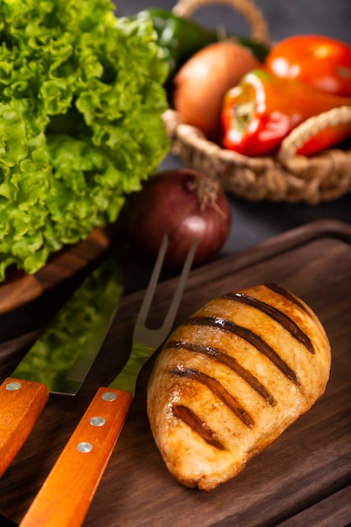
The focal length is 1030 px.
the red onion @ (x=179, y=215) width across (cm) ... 8.2
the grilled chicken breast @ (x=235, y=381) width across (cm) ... 9.3
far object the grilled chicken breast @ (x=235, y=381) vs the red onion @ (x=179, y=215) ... red onion
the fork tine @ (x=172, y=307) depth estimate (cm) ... 73.9
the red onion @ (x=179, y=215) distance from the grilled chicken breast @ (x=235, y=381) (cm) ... 21.0
